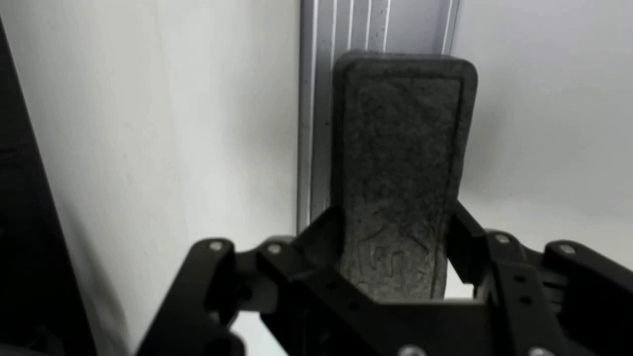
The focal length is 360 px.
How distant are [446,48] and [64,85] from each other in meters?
0.654

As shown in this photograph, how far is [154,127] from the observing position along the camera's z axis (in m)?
0.403

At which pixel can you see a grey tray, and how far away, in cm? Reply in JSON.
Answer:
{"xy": [358, 24], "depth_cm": 15.6}

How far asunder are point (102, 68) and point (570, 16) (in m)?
0.500

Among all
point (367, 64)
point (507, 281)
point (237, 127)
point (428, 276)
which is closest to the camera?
point (507, 281)

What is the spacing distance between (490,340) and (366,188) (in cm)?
7.1

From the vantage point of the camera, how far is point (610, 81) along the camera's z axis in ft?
0.464

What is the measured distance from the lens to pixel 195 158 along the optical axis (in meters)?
0.355

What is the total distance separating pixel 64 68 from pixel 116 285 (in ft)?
1.403

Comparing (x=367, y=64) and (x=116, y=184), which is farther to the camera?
(x=116, y=184)

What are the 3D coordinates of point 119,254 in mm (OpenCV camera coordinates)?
(-365, 138, 665)

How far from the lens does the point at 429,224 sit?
0.490ft

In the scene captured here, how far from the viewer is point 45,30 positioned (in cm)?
58.8

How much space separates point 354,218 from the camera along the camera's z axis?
0.148 meters

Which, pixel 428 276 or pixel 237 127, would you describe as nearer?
pixel 428 276

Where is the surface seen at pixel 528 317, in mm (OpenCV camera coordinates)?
(47, 31, 82)

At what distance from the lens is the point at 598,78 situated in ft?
0.470

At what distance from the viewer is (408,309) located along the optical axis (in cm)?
9.5
